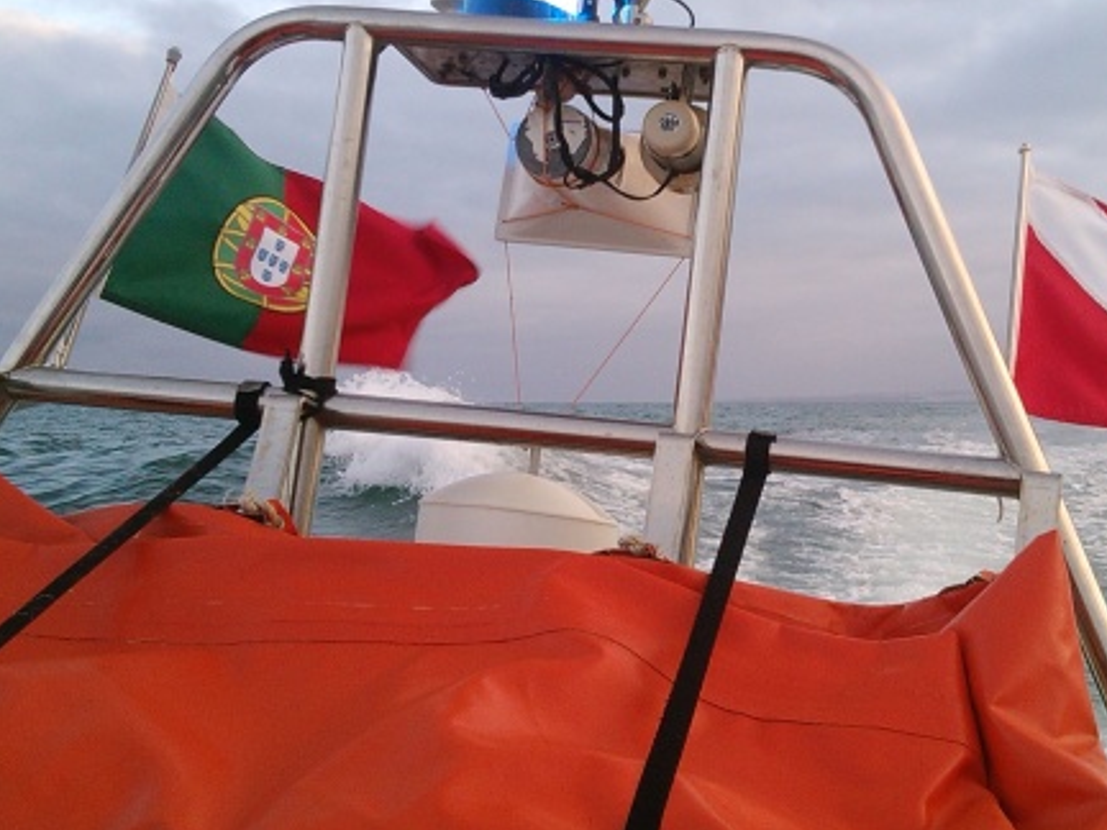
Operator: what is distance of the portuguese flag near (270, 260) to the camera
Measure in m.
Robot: 2.76
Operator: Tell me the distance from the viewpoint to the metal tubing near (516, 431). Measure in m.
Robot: 1.84
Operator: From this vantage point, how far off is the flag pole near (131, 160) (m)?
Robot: 2.08
